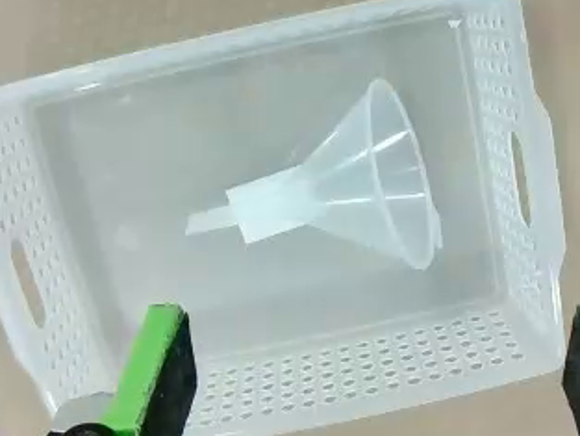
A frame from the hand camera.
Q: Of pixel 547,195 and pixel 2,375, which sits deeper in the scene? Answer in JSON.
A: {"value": "pixel 2,375"}
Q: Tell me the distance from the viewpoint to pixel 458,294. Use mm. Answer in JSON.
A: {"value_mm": 414}
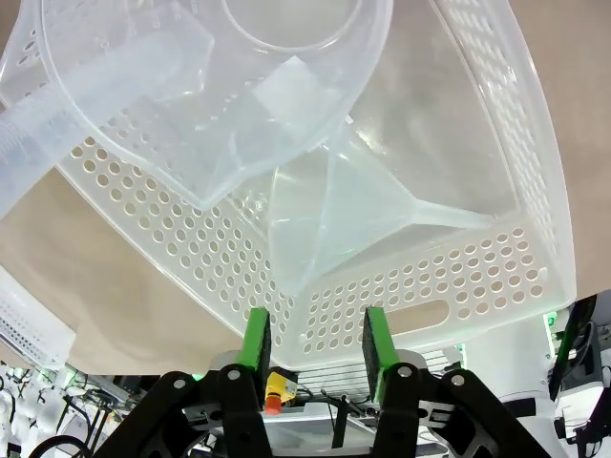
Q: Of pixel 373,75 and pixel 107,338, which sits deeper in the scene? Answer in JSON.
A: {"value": "pixel 107,338"}
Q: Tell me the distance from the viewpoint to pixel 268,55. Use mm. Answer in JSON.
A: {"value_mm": 176}
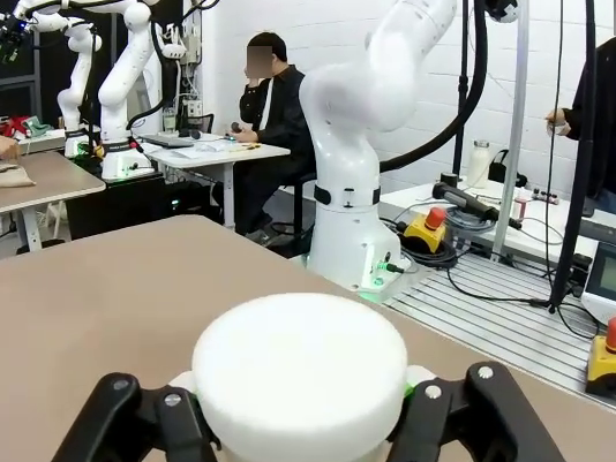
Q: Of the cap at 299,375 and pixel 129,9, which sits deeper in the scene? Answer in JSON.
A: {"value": "pixel 129,9"}
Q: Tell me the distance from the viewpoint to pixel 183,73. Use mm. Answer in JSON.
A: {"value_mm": 4529}
